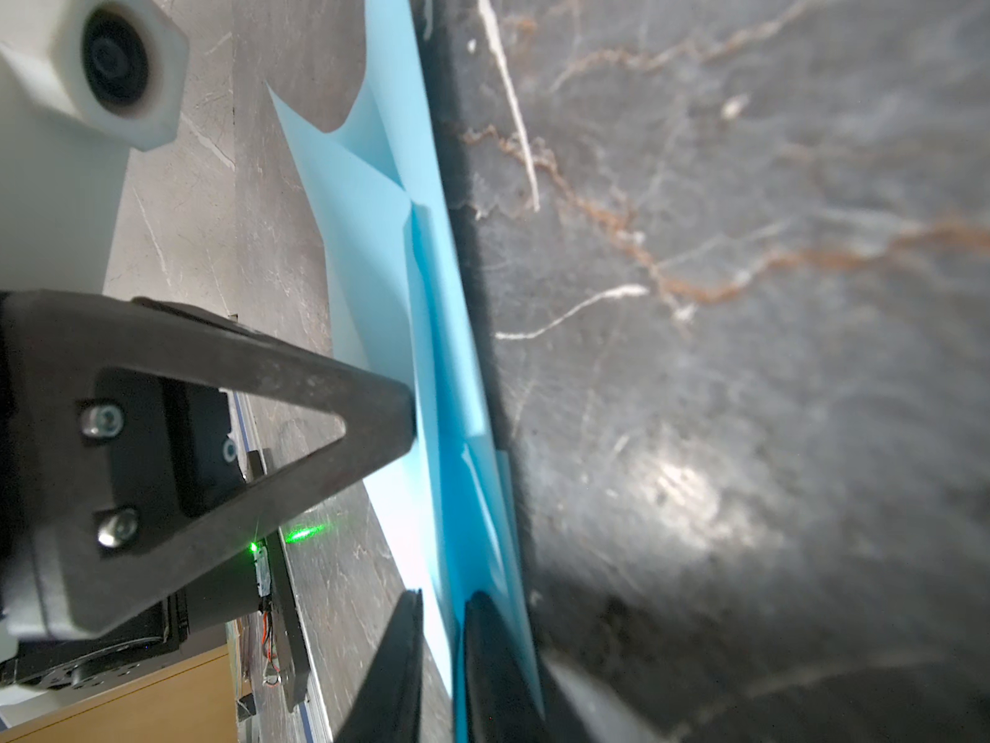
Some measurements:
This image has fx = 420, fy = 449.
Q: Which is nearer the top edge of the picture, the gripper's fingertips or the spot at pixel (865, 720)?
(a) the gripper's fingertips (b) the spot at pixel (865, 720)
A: (a) the gripper's fingertips
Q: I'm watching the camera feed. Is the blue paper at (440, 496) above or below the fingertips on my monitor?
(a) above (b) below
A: (a) above
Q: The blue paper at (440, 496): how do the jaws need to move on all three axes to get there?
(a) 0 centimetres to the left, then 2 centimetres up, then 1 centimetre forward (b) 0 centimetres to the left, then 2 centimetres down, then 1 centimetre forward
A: (a) 0 centimetres to the left, then 2 centimetres up, then 1 centimetre forward
